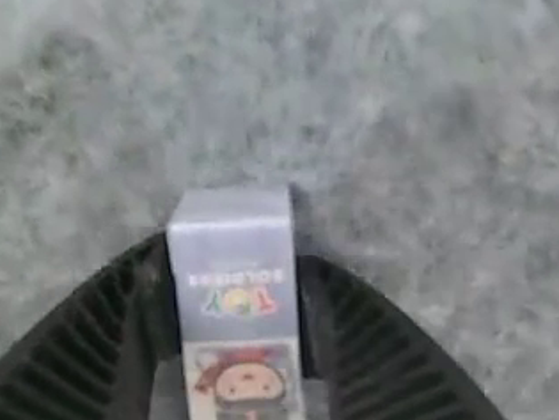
I need to know if pixel x=511, y=89 is closer than 9 centimeters to the camera. No.
Distance of the point at x=244, y=371 from the lens? 11.7 centimeters or so.
Between the point at x=244, y=371 and pixel x=341, y=342, what's the distance? Approximately 1.7 centimeters.
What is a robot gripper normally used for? It is used for grasping and holding objects.
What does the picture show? A small printed box-shaped item with colorful lettering and a cartoon face sits between black ridged gripper fingers over a mottled grey surface.
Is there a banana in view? No, there isn't.
Depth of pixel x=526, y=326 from the viewer? 13.4 centimeters or so.
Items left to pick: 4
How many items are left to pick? 4 items
